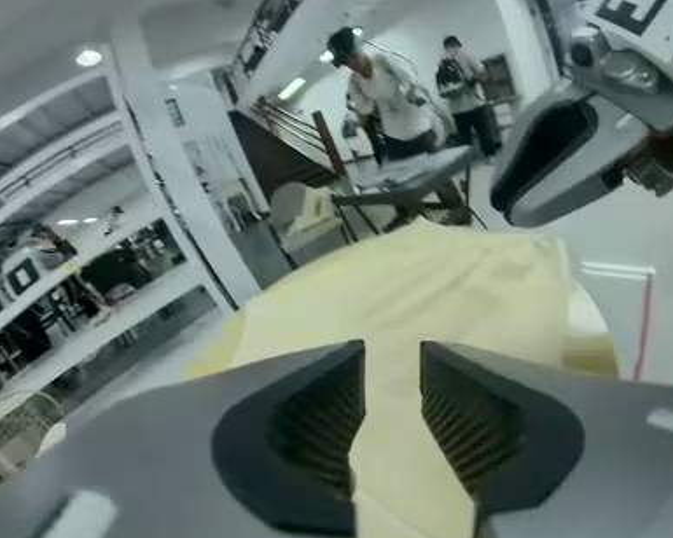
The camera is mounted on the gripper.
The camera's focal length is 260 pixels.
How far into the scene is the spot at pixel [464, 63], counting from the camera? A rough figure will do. That's 206 cm.
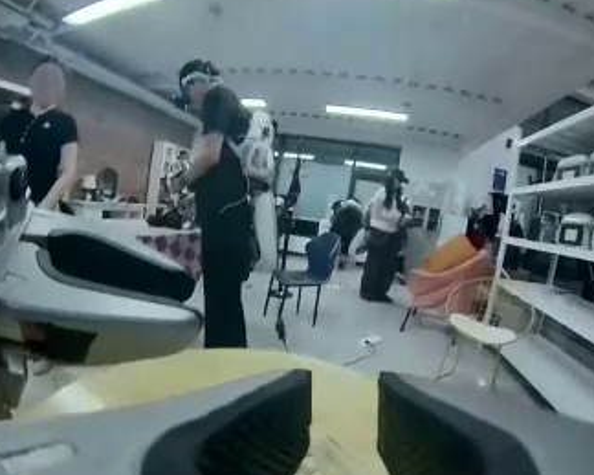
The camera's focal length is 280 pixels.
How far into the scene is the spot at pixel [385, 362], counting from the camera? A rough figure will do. That's 193 cm.
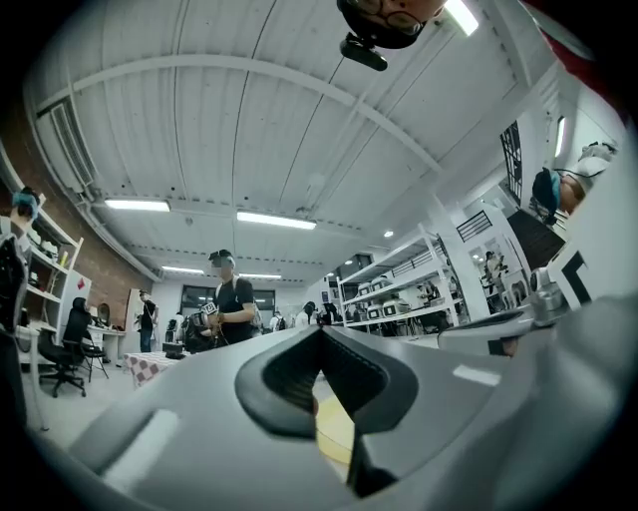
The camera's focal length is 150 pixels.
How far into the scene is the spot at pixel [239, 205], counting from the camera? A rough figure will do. That's 219 cm.
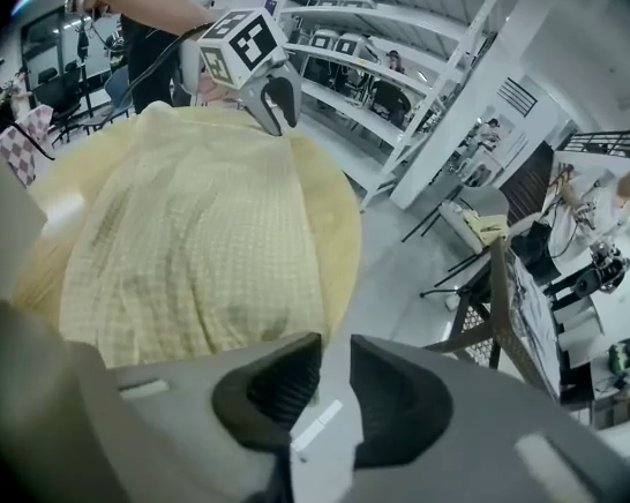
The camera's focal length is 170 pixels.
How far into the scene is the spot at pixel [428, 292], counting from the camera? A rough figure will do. That's 105 cm.
